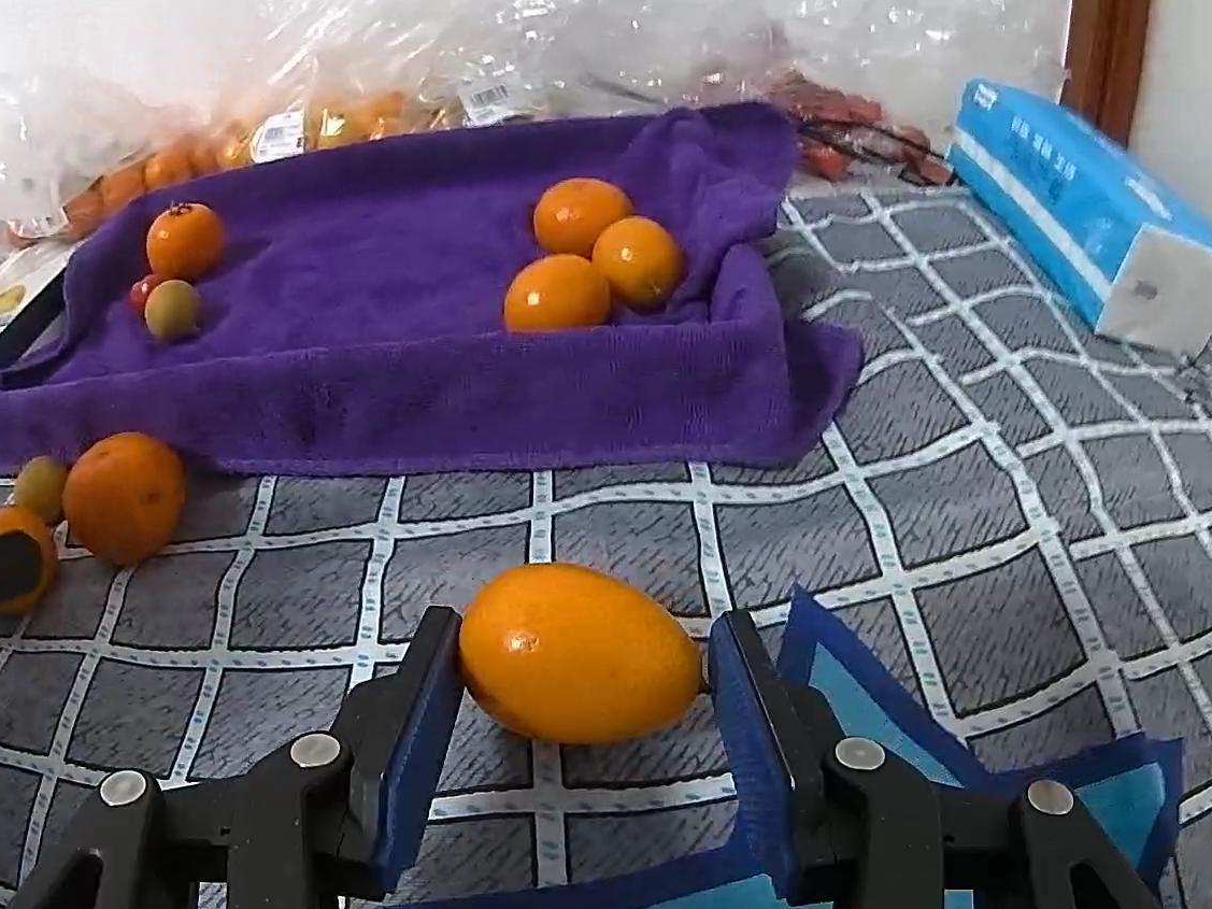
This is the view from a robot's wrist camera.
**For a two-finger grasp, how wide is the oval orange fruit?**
4.0 cm

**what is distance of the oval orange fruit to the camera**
10.0 cm

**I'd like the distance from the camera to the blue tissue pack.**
20.0 cm

